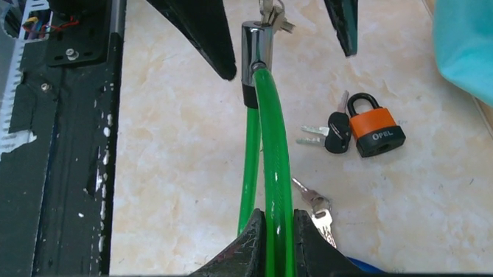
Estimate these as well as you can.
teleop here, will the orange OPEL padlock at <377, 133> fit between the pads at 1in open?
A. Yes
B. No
B.

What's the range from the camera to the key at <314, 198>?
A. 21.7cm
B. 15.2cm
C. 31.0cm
C.

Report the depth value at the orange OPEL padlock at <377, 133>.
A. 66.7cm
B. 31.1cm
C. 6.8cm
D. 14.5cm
B.

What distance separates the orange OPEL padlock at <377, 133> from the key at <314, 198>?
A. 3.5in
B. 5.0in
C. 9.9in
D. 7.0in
A.

